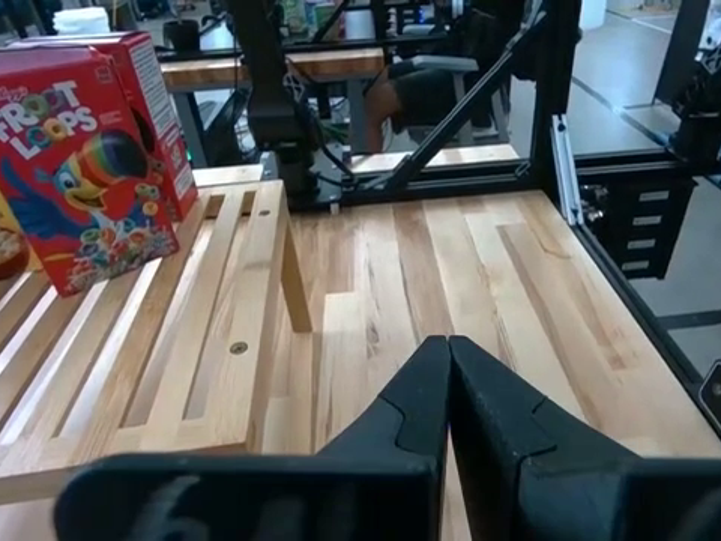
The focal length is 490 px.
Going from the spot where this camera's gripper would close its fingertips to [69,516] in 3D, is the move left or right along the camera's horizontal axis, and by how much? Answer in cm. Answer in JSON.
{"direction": "left", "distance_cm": 4.2}

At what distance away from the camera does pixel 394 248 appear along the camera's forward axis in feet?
2.046

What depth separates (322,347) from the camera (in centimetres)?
49.0

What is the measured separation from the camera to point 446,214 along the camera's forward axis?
2.245 feet

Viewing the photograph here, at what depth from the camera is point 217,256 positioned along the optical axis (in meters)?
0.327

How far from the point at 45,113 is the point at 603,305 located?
48.9 cm

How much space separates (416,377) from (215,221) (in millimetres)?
321

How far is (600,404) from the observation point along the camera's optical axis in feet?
1.289

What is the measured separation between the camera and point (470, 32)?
174.1 centimetres

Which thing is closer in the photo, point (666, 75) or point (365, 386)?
point (365, 386)

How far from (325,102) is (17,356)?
5.362 feet

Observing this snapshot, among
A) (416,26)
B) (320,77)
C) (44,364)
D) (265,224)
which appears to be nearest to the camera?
(44,364)

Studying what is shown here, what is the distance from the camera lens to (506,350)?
1.498 ft

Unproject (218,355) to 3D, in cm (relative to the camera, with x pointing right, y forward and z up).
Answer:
(-7.0, 25.1, -4.3)

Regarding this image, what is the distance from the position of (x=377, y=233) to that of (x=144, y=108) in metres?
0.387

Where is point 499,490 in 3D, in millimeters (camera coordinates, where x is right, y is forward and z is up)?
(19, 66, -31)

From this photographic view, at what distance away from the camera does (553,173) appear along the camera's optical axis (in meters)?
0.680

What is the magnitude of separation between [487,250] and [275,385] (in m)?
0.305

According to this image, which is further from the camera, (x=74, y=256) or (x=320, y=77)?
(x=320, y=77)

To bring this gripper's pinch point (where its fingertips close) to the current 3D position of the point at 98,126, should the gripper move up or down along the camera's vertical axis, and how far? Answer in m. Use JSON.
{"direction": "up", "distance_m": 0.096}

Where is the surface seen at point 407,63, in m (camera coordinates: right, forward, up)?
(0.178, 1.801, 0.767)

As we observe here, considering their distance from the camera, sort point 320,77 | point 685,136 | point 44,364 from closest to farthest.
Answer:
point 44,364 → point 685,136 → point 320,77

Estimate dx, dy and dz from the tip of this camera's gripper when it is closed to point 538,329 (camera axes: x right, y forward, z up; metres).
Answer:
(0.158, 0.367, -0.040)

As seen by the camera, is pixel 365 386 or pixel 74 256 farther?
pixel 365 386

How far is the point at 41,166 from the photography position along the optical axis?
0.879 ft

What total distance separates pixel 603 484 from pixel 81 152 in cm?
30.0

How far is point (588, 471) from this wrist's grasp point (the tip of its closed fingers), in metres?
0.067
